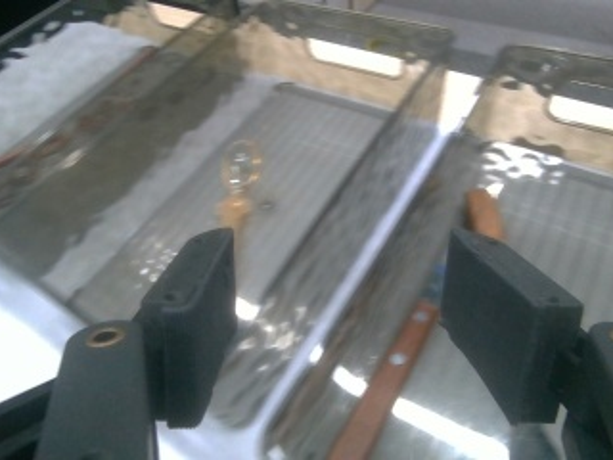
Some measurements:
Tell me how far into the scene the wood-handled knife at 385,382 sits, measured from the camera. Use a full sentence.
The range from the camera to the wood-handled knife at 385,382 is 21.3 centimetres.
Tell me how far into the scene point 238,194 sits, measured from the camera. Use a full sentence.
The range from the camera to point 238,194 is 29.4 centimetres.
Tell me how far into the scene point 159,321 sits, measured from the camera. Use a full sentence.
The range from the camera to point 159,321 is 6.7 centimetres.
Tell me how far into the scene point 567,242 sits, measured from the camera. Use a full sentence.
The range from the camera to point 567,242 is 24.8 centimetres.
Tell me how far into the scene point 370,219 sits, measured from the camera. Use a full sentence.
The range from the camera to point 370,219 is 25.3 centimetres.
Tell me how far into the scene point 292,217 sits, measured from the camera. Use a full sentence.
The range from the camera to point 292,217 is 28.6 centimetres.
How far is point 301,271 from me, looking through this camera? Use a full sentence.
The camera is separated from point 301,271 by 19.0 centimetres.
